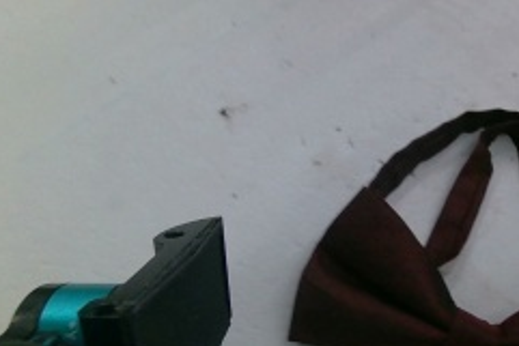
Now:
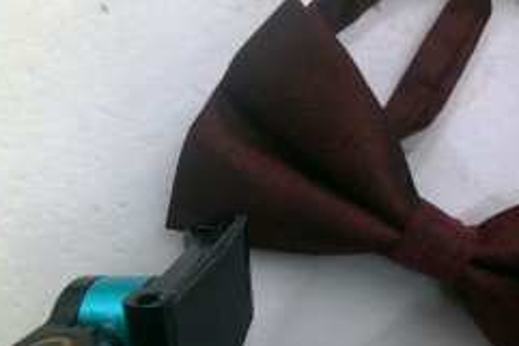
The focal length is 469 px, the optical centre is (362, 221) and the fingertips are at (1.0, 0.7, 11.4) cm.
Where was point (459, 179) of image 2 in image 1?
[484, 290]
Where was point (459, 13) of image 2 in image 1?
[470, 175]
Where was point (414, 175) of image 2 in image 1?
[451, 290]
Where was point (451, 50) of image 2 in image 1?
[467, 200]
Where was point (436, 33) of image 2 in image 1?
[455, 190]
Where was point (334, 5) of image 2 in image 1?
[385, 180]
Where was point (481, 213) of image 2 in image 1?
[502, 314]
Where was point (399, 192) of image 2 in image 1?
[442, 306]
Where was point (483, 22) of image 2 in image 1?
[487, 178]
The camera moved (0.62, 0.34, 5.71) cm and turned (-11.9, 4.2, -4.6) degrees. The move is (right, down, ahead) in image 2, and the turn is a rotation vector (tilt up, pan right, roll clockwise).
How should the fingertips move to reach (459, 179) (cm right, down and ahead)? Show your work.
In image 1: (484, 290)
Lens distortion: small
Without the rotation = (484, 290) rotated by (11.9, -4.2, 4.6) degrees = (445, 200)
Shift in y = 200 - 179 = 21 px
Pixels from centre = 200 - 221 = -21 px
Depth = (focal length × move down - pixels from centre × move ahead) / shift = (469 × 0.34 - (-21) × 5.71) / 21 = (159.46 - (-119.91)) / 21 = 279.37 / 21 = 13.3 cm
Right of the camera = (x - centre x) × depth / focal length = (459 - 362) × 13.3 / 469 = 2.8 cm
Down from the camera = (y - centre y) × depth / focal length = (179 - 221) × 13.3 / 469 = -1.2 cm
From the fingertips = (right, down, depth) - fingertips = (2.8, -1.2, 13.3) - (1.0, 0.7, 11.4) = (1.8, -1.9, 1.9) cm
Between the fingers? no
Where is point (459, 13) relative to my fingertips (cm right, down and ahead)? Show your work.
In image 1: (470, 175)
Lens distortion: small
Without the rotation = (470, 175) rotated by (11.9, -4.2, 4.6) degrees = (445, 82)
Shift in y = 82 - 13 = 69 px
Pixels from centre = 82 - 221 = -139 px
Depth = (focal length × move down - pixels from centre × move ahead) / shift = (469 × 0.34 - (-139) × 5.71) / 69 = (159.46 - (-793.69)) / 69 = 953.15 / 69 = 13.8 cm
Right of the camera = (x - centre x) × depth / focal length = (459 - 362) × 13.8 / 469 = 2.9 cm
Down from the camera = (y - centre y) × depth / focal length = (13 - 221) × 13.8 / 469 = -6.1 cm
From the fingertips = (right, down, depth) - fingertips = (2.9, -6.1, 13.8) - (1.0, 0.7, 11.4) = (1.9, -6.8, 2.4) cm
Between the fingers? no
